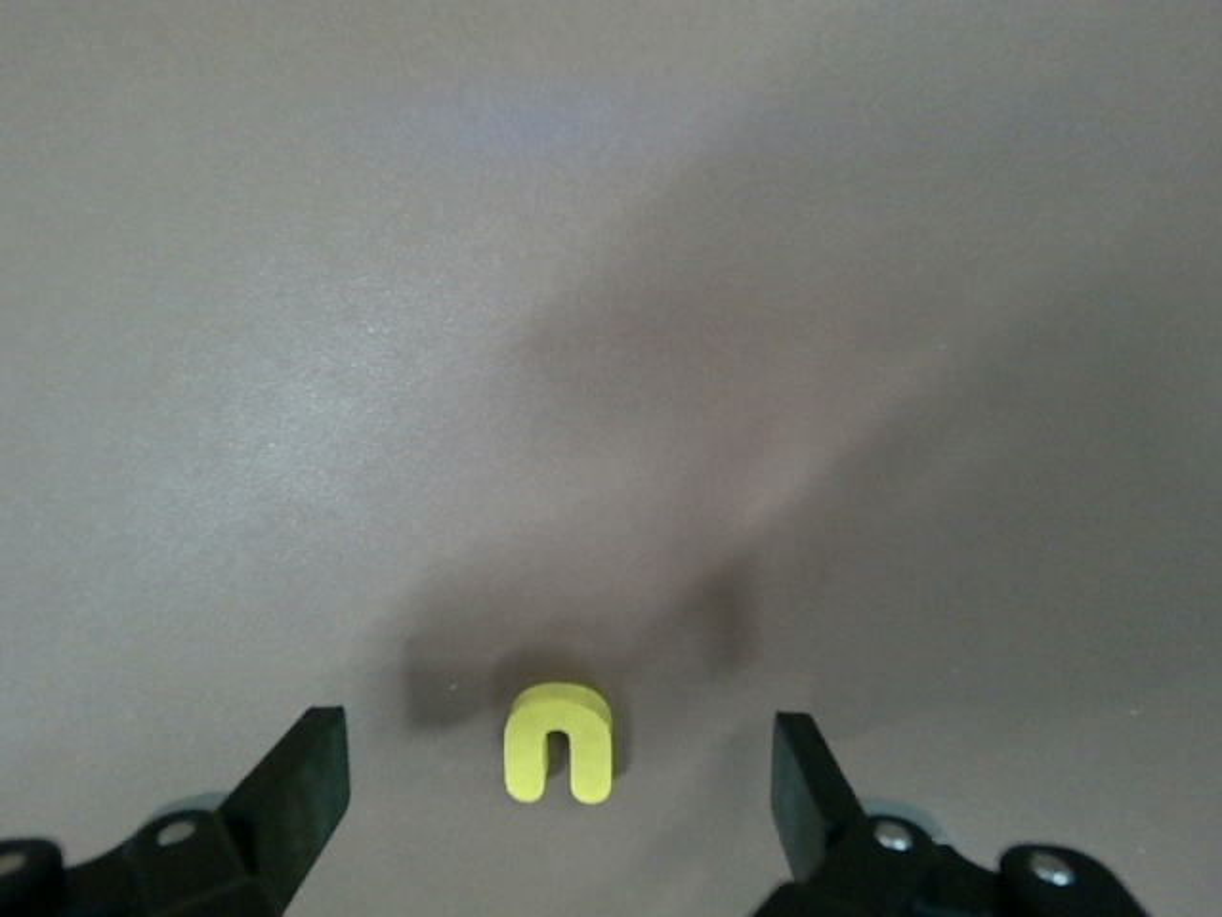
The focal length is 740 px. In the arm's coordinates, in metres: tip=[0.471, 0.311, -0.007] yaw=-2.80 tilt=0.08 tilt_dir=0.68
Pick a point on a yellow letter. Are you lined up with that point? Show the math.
Yellow letter: at (575, 711)
Where the gripper would land: (567, 730)
Error right in the picture ≈ 0.003 m
Error up in the picture ≈ 0.008 m
Picture right, in the arm's axes = (cos(yaw), sin(yaw)) = (cos(-2.80), sin(-2.80)) = (-0.942, -0.335)
Picture up, in the arm's axes = (-sin(yaw), cos(yaw)) = (0.335, -0.942)
Move = error right × picture right + error up × picture up = 0.003 × (-0.942, -0.335) + 0.008 × (0.335, -0.942) = (0.000, -0.009) m
Goal = tip + move = (0.471, 0.311) + (0.000, -0.009) = (0.471, 0.302) m
Distance to move = √(0.000² + (-0.009)²) = 0.009 m
Lined up (within 0.02 m)? 0.009 < 0.02, so yes
